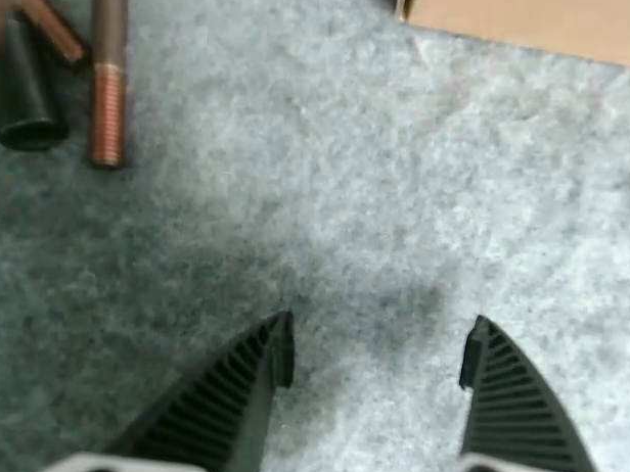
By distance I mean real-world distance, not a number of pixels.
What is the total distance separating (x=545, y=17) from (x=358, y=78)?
5.3 cm

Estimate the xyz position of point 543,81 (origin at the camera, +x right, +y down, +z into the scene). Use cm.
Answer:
(6.9, -4.7, 13.9)

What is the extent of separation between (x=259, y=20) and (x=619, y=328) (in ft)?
0.46

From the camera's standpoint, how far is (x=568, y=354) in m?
0.12

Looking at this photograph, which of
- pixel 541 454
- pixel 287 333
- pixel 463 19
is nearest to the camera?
pixel 541 454

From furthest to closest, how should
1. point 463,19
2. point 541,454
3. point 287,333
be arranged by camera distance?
point 463,19
point 287,333
point 541,454

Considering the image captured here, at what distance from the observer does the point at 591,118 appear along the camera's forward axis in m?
0.14

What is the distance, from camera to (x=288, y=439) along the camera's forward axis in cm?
12.5

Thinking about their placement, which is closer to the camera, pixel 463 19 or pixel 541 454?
pixel 541 454

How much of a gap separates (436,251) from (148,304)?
0.272 ft

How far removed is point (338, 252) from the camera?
0.433 ft

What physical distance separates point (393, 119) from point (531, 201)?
0.154ft

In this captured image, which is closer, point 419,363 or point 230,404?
point 230,404

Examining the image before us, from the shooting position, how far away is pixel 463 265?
130 millimetres

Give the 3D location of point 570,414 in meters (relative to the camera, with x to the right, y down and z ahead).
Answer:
(0.069, 0.048, 0.123)

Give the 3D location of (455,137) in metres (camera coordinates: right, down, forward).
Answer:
(0.042, -0.029, 0.136)

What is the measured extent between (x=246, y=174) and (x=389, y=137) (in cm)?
4.4

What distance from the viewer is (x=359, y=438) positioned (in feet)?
0.41

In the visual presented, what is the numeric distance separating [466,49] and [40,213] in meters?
0.14

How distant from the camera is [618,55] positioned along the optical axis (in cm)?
13.4

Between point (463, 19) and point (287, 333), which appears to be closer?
point (287, 333)

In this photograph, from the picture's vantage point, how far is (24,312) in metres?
0.13

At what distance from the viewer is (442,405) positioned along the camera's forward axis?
125mm
